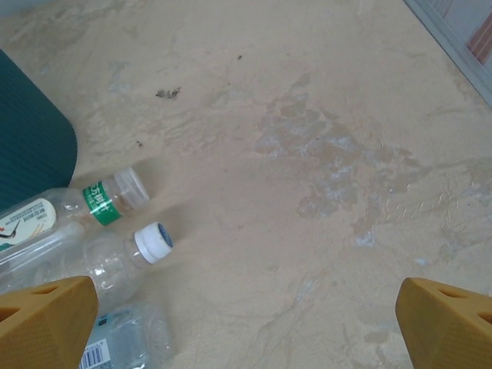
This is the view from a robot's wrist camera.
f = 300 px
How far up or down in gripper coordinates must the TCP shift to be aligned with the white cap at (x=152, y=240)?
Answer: down: 3.3 inches
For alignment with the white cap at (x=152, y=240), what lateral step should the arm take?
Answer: left: 3.1 inches
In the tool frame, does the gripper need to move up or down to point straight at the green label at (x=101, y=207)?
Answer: down
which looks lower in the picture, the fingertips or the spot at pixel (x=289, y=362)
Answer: the spot at pixel (x=289, y=362)
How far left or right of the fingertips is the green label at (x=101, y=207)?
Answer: left: 5.2 inches
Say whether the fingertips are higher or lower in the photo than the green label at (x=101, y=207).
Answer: lower
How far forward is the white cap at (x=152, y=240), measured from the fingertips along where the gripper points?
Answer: 5.2 inches
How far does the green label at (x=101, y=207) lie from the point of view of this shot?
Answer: 10.9 inches
